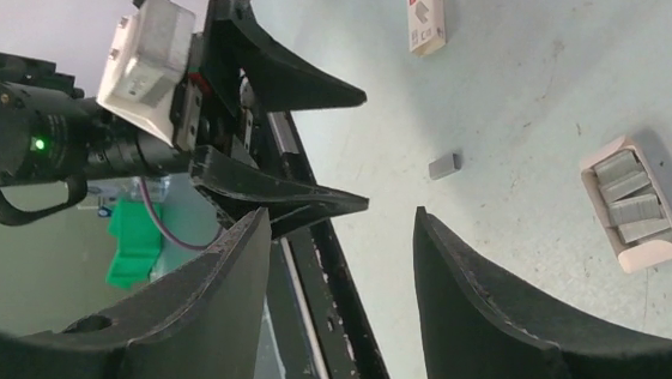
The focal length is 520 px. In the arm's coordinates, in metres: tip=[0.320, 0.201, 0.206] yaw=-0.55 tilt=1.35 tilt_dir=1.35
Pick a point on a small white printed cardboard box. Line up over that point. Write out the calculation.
Small white printed cardboard box: at (428, 34)
Spot straight below the gripper: (647, 257)
Gap right in the picture: about -0.136 m
Gap up in the picture: about 0.185 m
Picture right, in the arm's axes = (cos(yaw), sin(yaw)) = (cos(-0.55), sin(-0.55)) = (0.853, -0.523)
Picture up, in the arm's axes = (-sin(yaw), cos(yaw)) = (0.523, 0.853)
Move = gap right * picture right + gap up * picture up = -0.136 * (0.853, -0.523) + 0.185 * (0.523, 0.853) = (-0.019, 0.229) m
New position = tip + move = (0.320, 0.201) + (-0.019, 0.229) = (0.301, 0.430) m
Distance to move = sqrt((-0.019)^2 + 0.229^2) = 0.230 m
Lined up before the move (within 0.02 m)? 0.230 >= 0.02, so no
